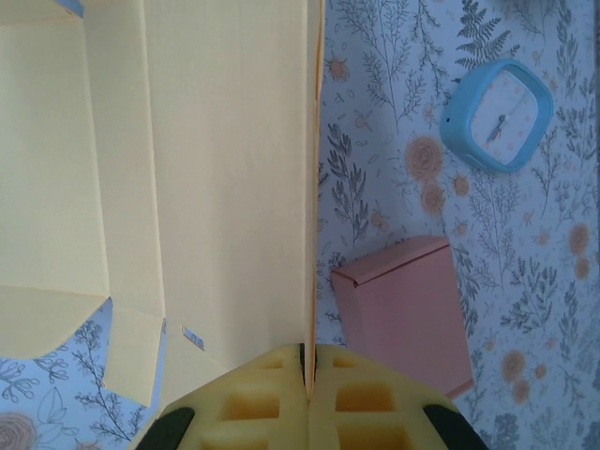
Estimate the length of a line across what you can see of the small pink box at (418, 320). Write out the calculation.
Real size ~ 11.1 cm
Edges: (345, 336), (461, 311)
Size in the image = sqrt((461 - 345)**2 + (336 - 311)**2) = 119 px
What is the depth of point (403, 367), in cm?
32.0
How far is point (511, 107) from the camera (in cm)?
34.5
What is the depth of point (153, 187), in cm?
16.5
